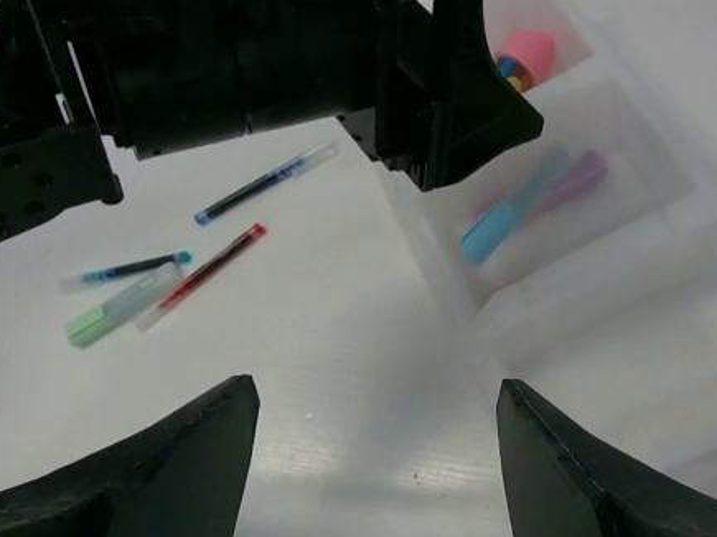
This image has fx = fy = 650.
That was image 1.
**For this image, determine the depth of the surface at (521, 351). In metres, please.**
Around 0.412 meters

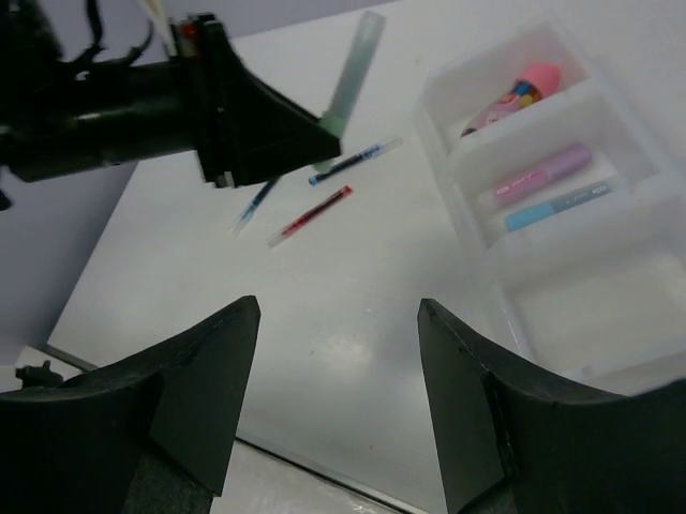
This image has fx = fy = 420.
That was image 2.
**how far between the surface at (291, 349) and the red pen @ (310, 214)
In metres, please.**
Around 0.185 meters

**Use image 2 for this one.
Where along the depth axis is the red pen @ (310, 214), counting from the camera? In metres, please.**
Around 0.579 meters

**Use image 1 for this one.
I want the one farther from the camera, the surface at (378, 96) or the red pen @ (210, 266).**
The red pen @ (210, 266)

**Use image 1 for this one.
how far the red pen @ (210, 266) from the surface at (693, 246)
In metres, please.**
Around 0.382 meters

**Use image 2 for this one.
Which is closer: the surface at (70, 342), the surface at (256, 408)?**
The surface at (256, 408)

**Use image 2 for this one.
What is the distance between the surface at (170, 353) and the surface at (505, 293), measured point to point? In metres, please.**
Around 0.350 meters

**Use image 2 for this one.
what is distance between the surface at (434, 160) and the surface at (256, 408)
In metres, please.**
Around 0.358 meters

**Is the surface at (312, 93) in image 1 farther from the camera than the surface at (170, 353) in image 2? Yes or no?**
Yes

